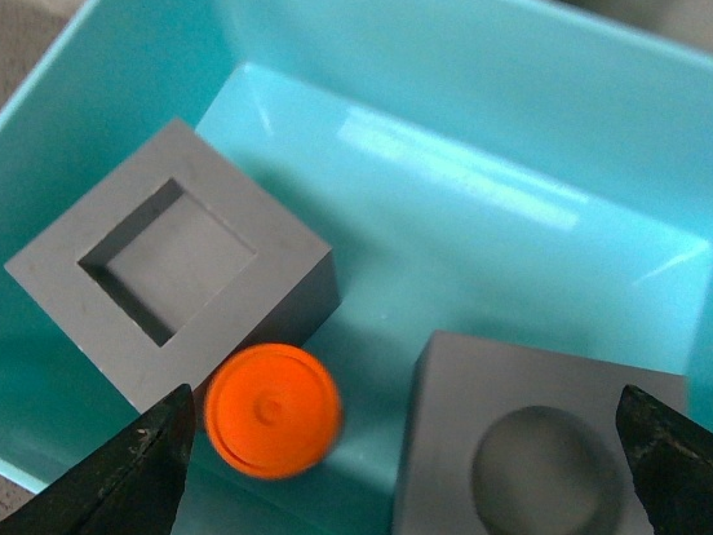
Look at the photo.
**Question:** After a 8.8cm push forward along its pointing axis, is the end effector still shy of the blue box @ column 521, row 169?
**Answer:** Yes

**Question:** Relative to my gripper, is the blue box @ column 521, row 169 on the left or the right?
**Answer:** right

